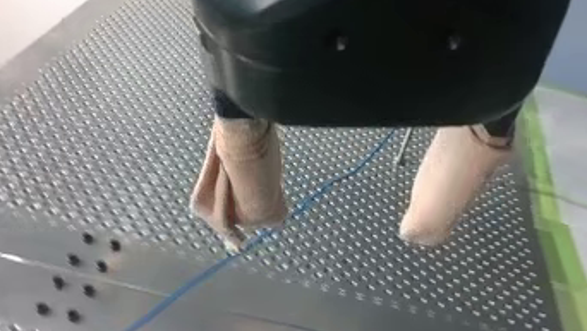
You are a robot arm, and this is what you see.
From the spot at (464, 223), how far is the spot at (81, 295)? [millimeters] 464 mm
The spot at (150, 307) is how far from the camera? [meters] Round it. 0.52 m
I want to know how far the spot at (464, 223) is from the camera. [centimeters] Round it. 68 cm
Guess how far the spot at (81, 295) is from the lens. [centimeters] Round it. 51 cm
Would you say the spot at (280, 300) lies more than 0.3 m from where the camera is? Yes
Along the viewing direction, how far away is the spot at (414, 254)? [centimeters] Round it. 62 cm
